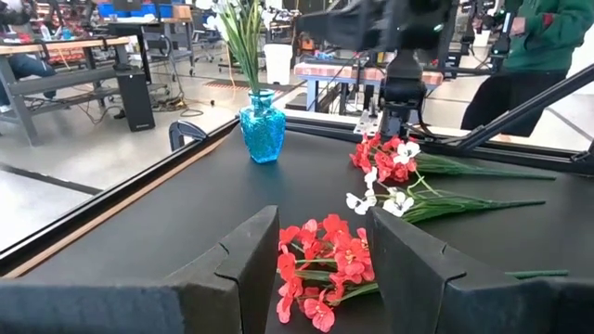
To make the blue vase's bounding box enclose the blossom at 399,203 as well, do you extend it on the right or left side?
right

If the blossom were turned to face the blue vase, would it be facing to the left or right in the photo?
left

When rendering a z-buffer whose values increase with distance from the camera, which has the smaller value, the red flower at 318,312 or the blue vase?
the red flower

